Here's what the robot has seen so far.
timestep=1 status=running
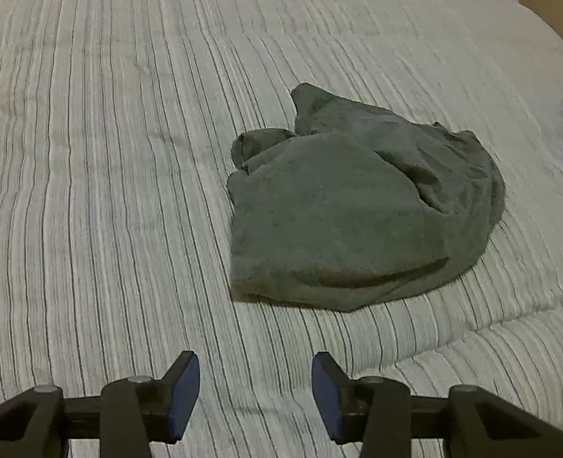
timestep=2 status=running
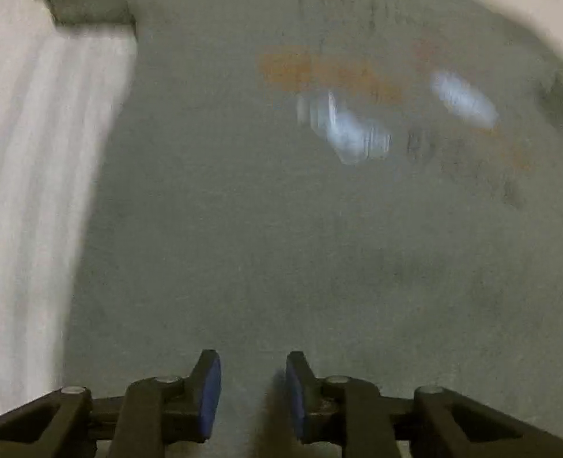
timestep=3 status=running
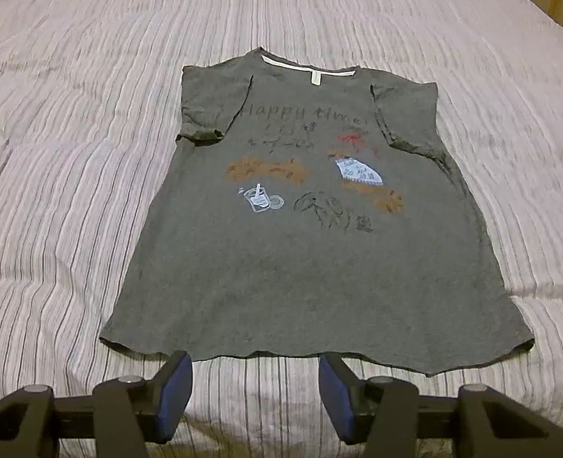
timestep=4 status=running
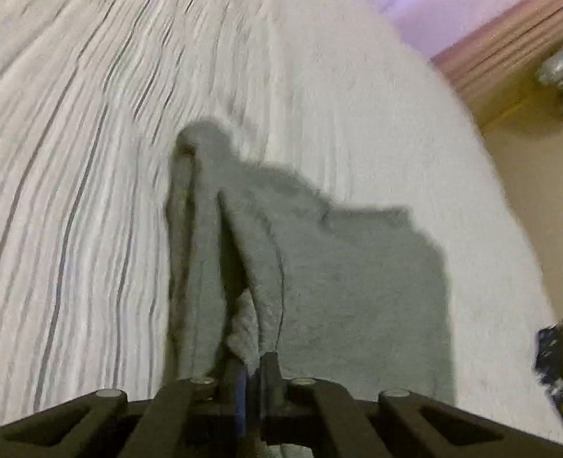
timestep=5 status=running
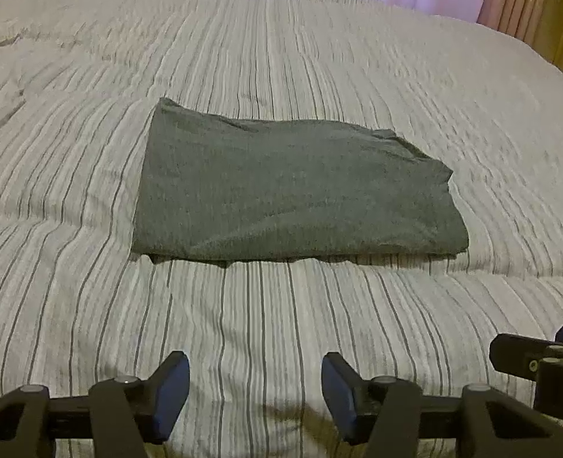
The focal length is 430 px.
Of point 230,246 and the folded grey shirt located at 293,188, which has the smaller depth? Point 230,246
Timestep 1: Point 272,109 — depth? 50.3cm
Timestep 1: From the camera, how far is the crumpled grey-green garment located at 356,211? 40.6cm
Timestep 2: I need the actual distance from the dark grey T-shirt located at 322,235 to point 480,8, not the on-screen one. 44.3cm
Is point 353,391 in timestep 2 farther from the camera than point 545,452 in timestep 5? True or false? True
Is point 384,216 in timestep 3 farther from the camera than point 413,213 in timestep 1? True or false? True
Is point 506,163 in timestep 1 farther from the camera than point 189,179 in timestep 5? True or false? True
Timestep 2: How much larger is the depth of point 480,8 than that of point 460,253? 22.7cm
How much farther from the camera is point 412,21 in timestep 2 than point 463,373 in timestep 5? 10.6cm
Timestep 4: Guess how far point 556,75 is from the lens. 163.8cm
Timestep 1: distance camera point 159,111 47.1cm
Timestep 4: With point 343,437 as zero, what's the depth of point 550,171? 173.3cm
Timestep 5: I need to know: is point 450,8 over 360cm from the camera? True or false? False
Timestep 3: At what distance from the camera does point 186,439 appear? 36.4cm
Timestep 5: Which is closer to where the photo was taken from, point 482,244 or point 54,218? Point 54,218
